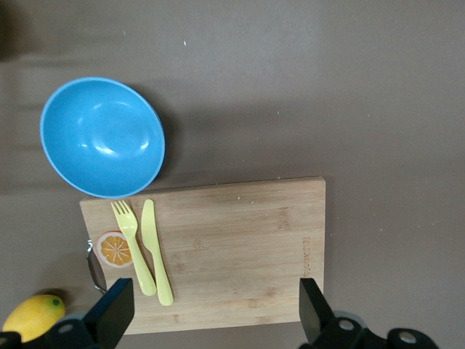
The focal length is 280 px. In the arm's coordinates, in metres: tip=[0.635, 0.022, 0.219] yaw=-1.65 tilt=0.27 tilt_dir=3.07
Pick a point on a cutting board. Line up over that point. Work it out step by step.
Cutting board: at (240, 243)
Spot straight below the gripper: (226, 165)
Gap right in the image ≈ 0.017 m
Gap up in the image ≈ -0.110 m
Image right, in the arm's axes = (cos(yaw), sin(yaw)) = (cos(-1.65), sin(-1.65)) = (-0.079, -0.997)
Image up, in the arm's axes = (-sin(yaw), cos(yaw)) = (0.997, -0.079)
Move = gap right × image right + gap up × image up = 0.017 × (-0.079, -0.997) + (-0.110) × (0.997, -0.079) = (-0.111, -0.008) m
New position = tip + move = (0.635, 0.022) + (-0.111, -0.008) = (0.524, 0.014) m
Length of the move = √((-0.111)² + (-0.008)²) = 0.111 m
Lined up before the move (within 0.02 m)? 0.111 ≥ 0.02, so no
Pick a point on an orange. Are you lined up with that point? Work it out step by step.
Orange: at (113, 252)
Spot straight below the gripper: (226, 165)
Gap right in the image ≈ -0.161 m
Gap up in the image ≈ -0.119 m
Image right, in the arm's axes = (cos(yaw), sin(yaw)) = (cos(-1.65), sin(-1.65)) = (-0.079, -0.997)
Image up, in the arm's axes = (-sin(yaw), cos(yaw)) = (0.997, -0.079)
Move = gap right × image right + gap up × image up = -0.161 × (-0.079, -0.997) + (-0.119) × (0.997, -0.079) = (-0.106, 0.170) m
New position = tip + move = (0.635, 0.022) + (-0.106, 0.170) = (0.529, 0.192) m
Length of the move = √((-0.106)² + 0.170²) = 0.200 m
Lined up (within 0.02 m)? 0.200 ≥ 0.02, so no
